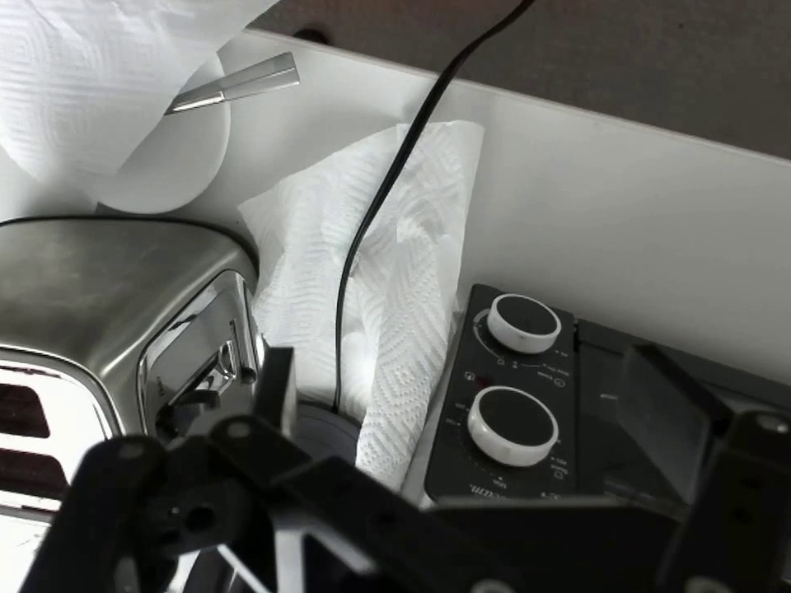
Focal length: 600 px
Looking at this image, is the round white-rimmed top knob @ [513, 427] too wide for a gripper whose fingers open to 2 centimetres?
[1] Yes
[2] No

1

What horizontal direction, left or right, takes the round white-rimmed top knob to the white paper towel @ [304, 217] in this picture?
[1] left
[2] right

1

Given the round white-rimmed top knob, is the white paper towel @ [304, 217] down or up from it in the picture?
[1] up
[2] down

1

